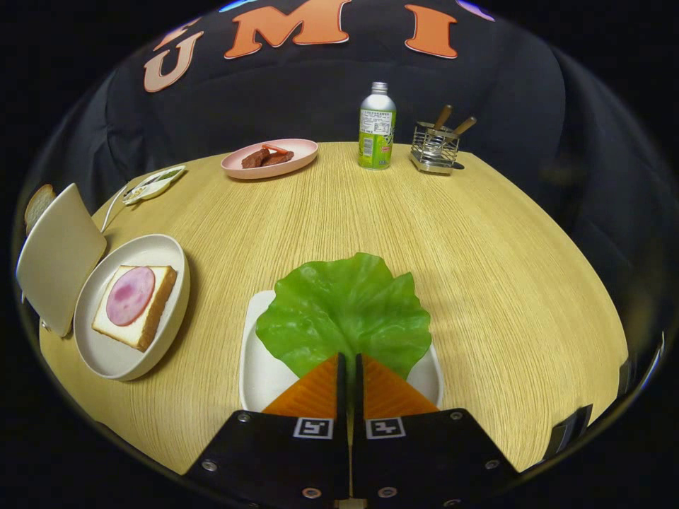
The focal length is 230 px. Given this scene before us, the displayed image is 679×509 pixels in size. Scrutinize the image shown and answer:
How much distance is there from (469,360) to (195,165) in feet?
2.526

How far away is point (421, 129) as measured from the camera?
1.319ft

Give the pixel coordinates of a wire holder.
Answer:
(435, 147)

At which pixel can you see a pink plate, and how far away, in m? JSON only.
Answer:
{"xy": [303, 150], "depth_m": 0.489}

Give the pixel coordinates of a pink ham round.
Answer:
[130,295]

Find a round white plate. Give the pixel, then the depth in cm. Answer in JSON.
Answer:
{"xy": [175, 311], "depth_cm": 15.5}

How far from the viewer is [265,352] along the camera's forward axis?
0.510 feet

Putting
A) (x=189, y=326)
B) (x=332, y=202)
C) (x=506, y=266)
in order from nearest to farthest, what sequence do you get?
(x=189, y=326) < (x=506, y=266) < (x=332, y=202)

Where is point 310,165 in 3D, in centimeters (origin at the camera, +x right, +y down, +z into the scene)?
(-6.3, -21.5, 45.1)

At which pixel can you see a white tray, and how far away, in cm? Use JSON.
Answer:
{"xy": [257, 375], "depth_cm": 13.9}

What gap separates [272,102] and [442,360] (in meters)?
0.803

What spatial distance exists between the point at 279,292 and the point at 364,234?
0.468ft

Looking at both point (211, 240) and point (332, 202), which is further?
point (332, 202)

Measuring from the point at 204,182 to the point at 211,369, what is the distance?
0.441 meters

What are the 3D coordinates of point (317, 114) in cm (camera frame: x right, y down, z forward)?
(-7.1, -48.7, 58.1)

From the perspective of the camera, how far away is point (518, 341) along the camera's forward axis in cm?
15.0

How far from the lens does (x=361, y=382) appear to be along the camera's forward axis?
0.102m

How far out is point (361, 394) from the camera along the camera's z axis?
9.0cm

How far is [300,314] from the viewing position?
0.156 meters

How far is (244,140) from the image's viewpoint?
648 millimetres

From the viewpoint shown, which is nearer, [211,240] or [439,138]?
[211,240]

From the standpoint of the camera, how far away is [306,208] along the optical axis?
32.0cm

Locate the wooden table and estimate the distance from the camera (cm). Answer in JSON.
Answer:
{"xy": [494, 254], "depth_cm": 24.1}
